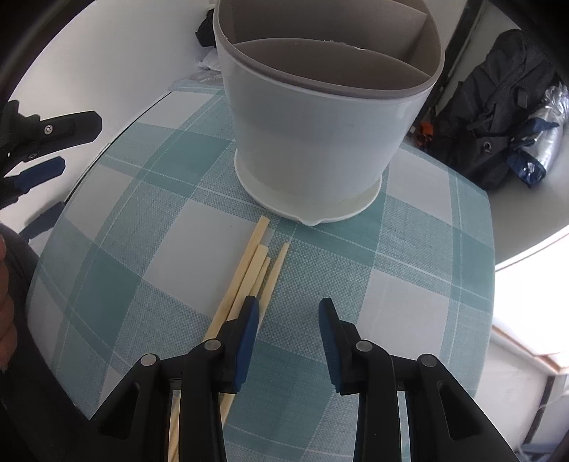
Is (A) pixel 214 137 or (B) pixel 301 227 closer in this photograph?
(B) pixel 301 227

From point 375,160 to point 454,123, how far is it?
364 mm

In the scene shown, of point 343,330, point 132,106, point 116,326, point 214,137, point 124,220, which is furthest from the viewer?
point 132,106

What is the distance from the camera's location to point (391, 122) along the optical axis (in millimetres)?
72

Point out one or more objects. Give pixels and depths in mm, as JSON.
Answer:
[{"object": "grey divided insert", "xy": [320, 62], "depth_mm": 66}, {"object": "teal-and-white checked tablecloth", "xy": [409, 284], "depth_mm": 138}]

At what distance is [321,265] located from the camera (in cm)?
14.0

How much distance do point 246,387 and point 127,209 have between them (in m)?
0.16

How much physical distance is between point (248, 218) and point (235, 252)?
0.03 meters

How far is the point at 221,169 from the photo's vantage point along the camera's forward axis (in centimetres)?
16.4

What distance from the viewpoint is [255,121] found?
0.09 metres

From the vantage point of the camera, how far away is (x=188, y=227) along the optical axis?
0.14 m

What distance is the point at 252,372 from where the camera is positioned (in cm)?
11.1

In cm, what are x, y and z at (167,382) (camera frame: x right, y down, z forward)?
(-4.7, 5.2, 6.2)

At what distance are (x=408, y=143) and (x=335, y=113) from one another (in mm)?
1000

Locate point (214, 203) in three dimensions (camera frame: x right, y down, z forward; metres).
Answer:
(-0.055, -0.032, 0.152)

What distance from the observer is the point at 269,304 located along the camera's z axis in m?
0.13

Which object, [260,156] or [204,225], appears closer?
[260,156]

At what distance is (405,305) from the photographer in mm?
132
